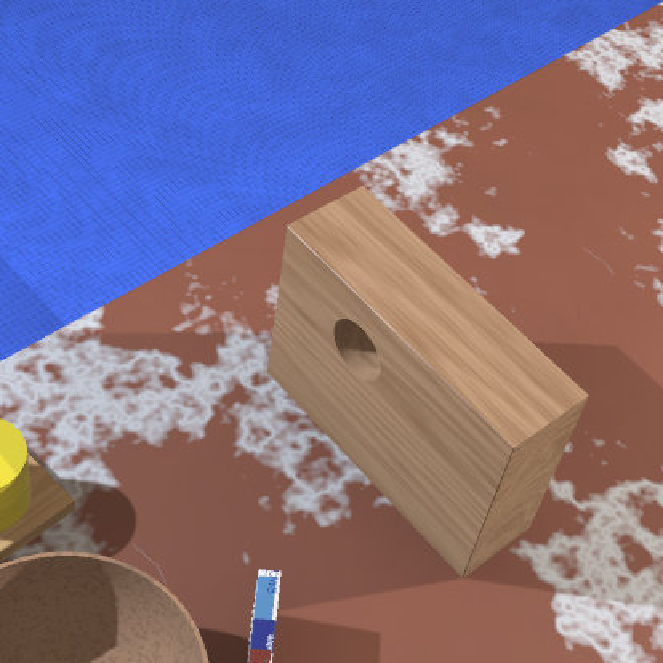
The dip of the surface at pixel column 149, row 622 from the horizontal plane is 72 deg.
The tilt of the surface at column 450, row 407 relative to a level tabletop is 90 deg.
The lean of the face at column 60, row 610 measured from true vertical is 27 deg.
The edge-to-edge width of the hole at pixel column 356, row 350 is 34 millimetres.
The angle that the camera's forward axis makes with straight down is 39 deg.
